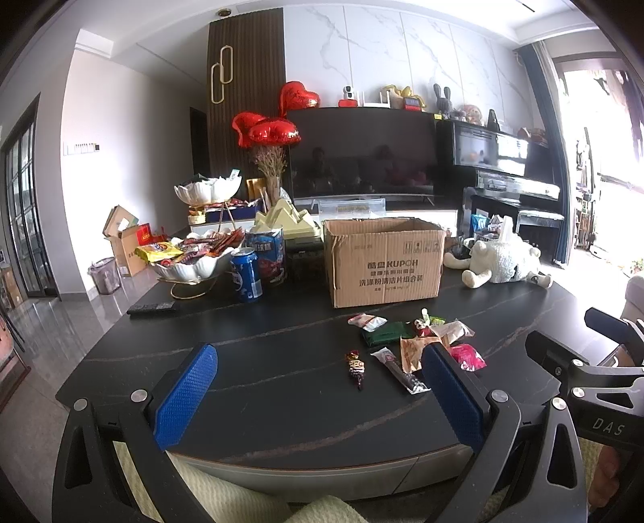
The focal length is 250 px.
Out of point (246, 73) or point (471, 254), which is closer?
point (471, 254)

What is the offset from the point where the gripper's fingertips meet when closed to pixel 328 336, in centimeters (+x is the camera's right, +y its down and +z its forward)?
(1.7, 7.5, 29.1)

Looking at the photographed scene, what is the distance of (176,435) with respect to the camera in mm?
64

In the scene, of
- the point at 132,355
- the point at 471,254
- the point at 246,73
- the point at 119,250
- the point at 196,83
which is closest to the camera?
the point at 132,355

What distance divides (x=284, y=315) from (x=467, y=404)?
17.43 inches

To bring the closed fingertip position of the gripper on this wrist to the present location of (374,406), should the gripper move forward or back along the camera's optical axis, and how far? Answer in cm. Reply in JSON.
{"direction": "forward", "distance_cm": 15.0}

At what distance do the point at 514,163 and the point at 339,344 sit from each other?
7.805ft

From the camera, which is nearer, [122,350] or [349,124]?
[122,350]

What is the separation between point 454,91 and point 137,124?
3296mm

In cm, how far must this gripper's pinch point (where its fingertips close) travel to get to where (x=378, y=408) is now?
21.6

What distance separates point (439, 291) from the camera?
0.533m

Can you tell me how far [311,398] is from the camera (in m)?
0.301

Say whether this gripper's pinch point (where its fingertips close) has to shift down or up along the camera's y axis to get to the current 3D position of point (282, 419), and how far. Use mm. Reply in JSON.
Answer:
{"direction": "down", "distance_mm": 148}

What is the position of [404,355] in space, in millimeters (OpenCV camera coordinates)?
(123, 119, 329)

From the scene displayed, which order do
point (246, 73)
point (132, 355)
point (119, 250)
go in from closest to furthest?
point (132, 355), point (246, 73), point (119, 250)

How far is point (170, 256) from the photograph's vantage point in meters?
0.547

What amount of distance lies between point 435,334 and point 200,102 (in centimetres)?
477.0

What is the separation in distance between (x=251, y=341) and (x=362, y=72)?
213.9 centimetres

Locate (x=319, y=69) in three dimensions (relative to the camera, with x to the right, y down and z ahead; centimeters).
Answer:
(0.4, -166.0, 150.3)

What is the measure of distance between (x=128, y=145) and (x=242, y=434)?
9.667 ft

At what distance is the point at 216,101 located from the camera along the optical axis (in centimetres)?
149.6

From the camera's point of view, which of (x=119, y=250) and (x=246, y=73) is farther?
(x=119, y=250)

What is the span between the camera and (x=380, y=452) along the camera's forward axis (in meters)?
0.218

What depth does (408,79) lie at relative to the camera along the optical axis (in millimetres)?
1523

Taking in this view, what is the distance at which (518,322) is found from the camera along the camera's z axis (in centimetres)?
38.4

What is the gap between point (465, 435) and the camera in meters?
0.062

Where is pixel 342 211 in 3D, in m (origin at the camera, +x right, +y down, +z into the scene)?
(0.069, -0.185, 0.711)
